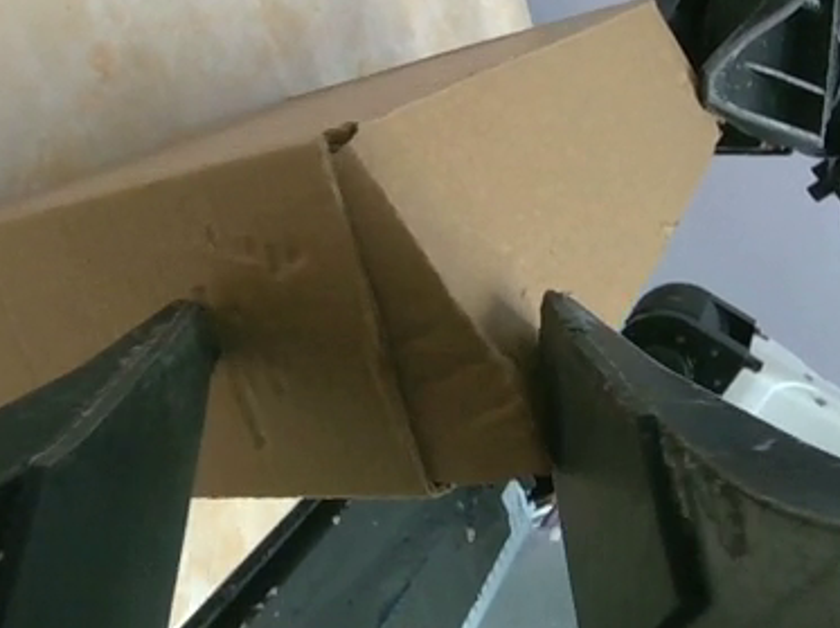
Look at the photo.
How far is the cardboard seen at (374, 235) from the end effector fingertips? 1.0 inches.
